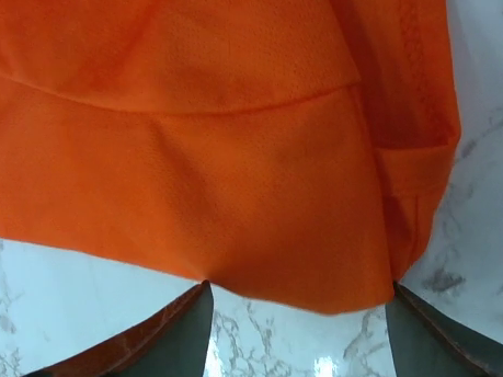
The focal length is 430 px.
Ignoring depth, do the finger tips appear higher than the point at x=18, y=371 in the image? yes
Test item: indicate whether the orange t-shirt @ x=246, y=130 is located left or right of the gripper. left
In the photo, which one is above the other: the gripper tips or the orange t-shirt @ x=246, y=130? the orange t-shirt @ x=246, y=130
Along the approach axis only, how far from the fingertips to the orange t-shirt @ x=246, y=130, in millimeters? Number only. 24
